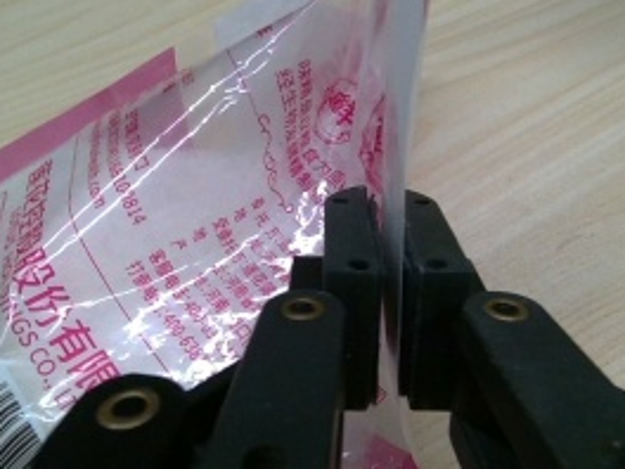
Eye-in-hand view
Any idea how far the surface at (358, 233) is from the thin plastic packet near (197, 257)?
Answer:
That's roughly 6.6 cm.
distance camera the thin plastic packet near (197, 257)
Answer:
It's roughly 14.5 cm from the lens.
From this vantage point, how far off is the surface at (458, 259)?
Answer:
Around 8.2 cm.
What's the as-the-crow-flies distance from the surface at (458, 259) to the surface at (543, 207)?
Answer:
About 8.2 cm apart.
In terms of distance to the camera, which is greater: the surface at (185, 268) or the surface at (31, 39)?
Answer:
The surface at (31, 39) is more distant.
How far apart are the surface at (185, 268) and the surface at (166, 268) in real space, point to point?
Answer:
~0.5 cm
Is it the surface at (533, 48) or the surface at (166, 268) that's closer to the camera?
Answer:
The surface at (166, 268) is closest.
